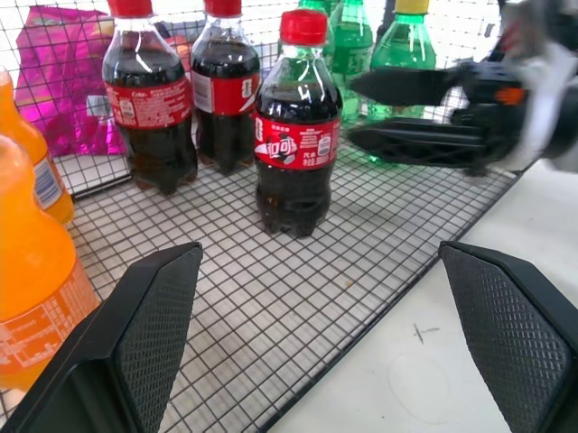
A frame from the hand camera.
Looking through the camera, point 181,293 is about 0.086 m away.
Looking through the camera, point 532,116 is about 0.196 m away.
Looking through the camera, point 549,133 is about 0.199 m away.
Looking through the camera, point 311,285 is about 0.253 m away.
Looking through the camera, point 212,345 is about 0.214 m away.
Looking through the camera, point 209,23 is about 0.289 m away.
